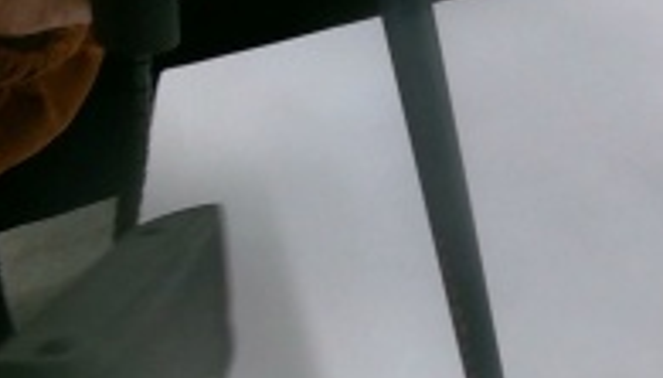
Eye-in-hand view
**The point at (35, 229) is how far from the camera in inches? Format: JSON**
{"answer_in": 70.4}

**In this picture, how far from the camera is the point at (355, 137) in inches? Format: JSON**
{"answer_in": 15.9}

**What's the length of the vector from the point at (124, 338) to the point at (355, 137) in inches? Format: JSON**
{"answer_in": 13.3}

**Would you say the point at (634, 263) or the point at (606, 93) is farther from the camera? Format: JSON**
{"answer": "point at (606, 93)"}

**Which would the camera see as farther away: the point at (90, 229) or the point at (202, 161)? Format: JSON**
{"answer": "point at (90, 229)"}

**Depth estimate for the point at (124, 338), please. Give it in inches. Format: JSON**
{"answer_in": 2.7}

